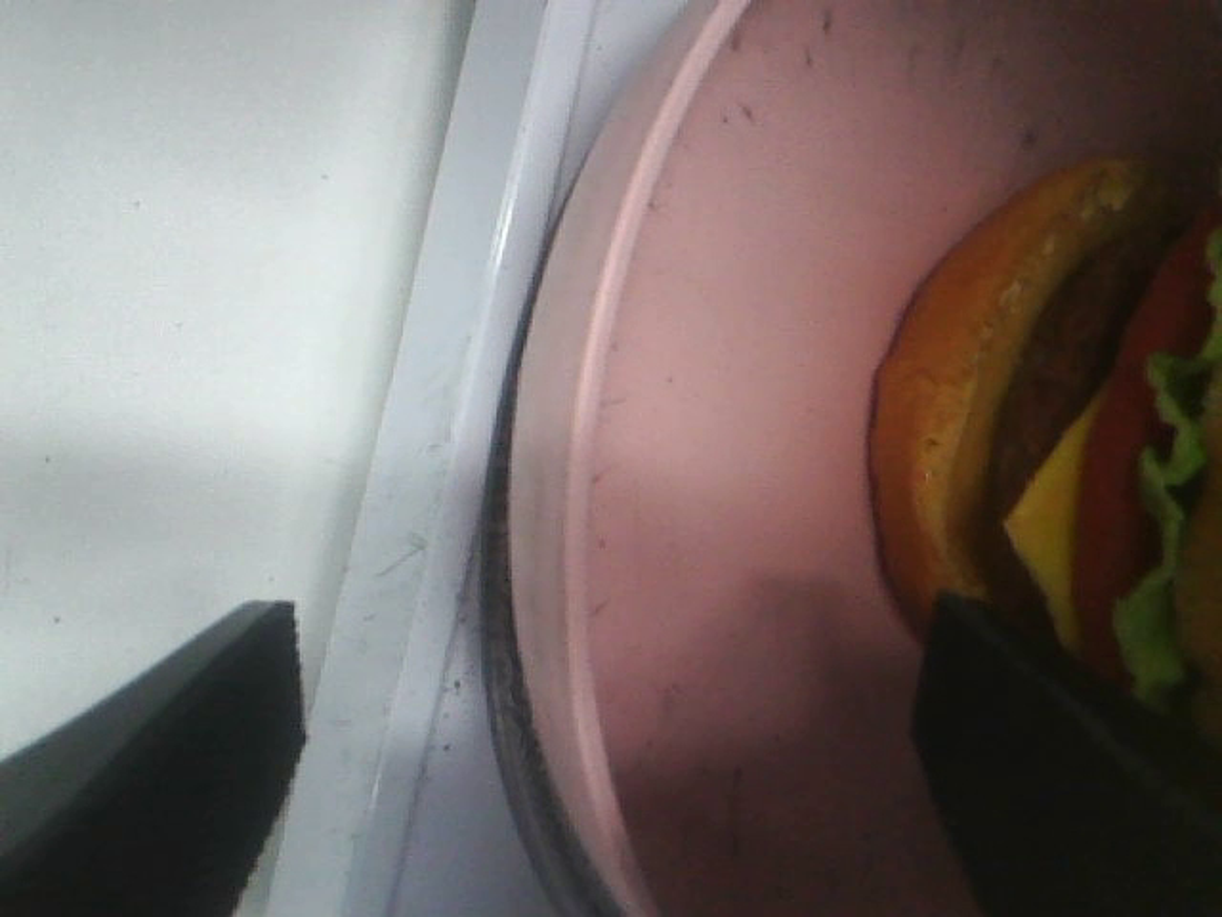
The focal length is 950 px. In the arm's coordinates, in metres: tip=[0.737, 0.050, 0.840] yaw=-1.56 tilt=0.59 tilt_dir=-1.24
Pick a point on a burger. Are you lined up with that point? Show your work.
Burger: pixel (1045, 425)
Where the gripper would land: (574, 643)
Gap right in the picture ≈ 0.106 m
Gap up in the picture ≈ 0.019 m
Picture right, in the arm's axes = (cos(yaw), sin(yaw)) = (cos(-1.56), sin(-1.56)) = (0.011, -1.000)
Picture up, in the arm's axes = (-sin(yaw), cos(yaw)) = (1.000, 0.011)
Move = gap right × picture right + gap up × picture up = 0.106 × (0.011, -1.000) + 0.019 × (1.000, 0.011) = (0.020, -0.106) m
New position = tip + move = (0.737, 0.050) + (0.020, -0.106) = (0.757, -0.056) m
Distance to move = √(0.020² + (-0.106)²) = 0.108 m
Lined up (within 0.02 m)? 0.108 ≥ 0.02, so no
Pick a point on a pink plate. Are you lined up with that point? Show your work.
Pink plate: pixel (799, 151)
Where the gripper would land: (574, 643)
Gap right in the picture ≈ 0.071 m
Gap up in the picture ≈ 0.069 m
Picture right, in the arm's axes = (cos(yaw), sin(yaw)) = (cos(-1.56), sin(-1.56)) = (0.011, -1.000)
Picture up, in the arm's axes = (-sin(yaw), cos(yaw)) = (1.000, 0.011)
Move = gap right × picture right + gap up × picture up = 0.071 × (0.011, -1.000) + 0.069 × (1.000, 0.011) = (0.070, -0.070) m
New position = tip + move = (0.737, 0.050) + (0.070, -0.070) = (0.807, -0.020) m
Distance to move = √(0.070² + (-0.070)²) = 0.099 m
Lined up (within 0.02 m)? 0.099 ≥ 0.02, so no
